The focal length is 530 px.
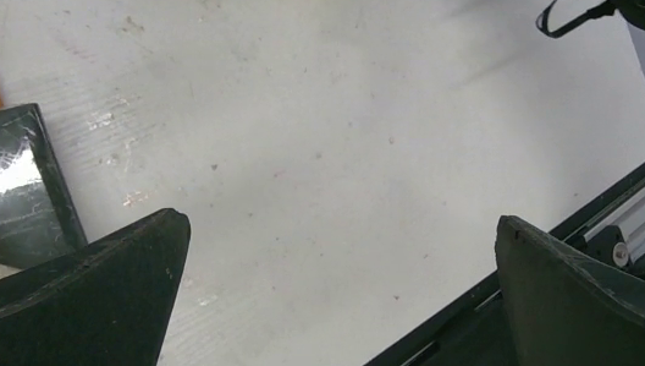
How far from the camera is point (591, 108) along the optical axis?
0.63 metres

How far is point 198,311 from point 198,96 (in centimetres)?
17.5

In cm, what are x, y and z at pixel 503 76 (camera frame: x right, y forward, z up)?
(20.2, 57.2, 11.8)

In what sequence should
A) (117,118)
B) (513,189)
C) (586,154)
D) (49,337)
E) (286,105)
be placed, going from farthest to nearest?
(586,154), (513,189), (286,105), (117,118), (49,337)

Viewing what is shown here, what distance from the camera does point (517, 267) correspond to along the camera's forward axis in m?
0.13

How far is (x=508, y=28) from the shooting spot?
0.58 m

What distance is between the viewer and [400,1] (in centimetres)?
52.2

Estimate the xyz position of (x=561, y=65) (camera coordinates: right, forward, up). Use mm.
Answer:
(286, 610, 141)

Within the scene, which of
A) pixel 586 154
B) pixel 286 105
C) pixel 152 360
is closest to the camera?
pixel 152 360

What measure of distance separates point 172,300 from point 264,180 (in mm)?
320

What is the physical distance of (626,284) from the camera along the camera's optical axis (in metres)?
0.09

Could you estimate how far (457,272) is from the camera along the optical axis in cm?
54.0

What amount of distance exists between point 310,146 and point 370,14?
14.6 centimetres

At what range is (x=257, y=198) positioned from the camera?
0.46m

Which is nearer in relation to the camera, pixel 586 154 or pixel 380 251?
pixel 380 251

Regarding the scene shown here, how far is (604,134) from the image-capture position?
63.6cm

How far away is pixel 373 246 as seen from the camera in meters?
0.50

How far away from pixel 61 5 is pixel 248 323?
0.946ft

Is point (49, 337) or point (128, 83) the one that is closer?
point (49, 337)

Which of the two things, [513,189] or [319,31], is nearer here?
[319,31]

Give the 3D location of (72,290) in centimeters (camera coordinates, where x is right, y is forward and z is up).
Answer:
(-4.3, 9.5, -1.9)

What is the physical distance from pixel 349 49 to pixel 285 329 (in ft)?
0.86
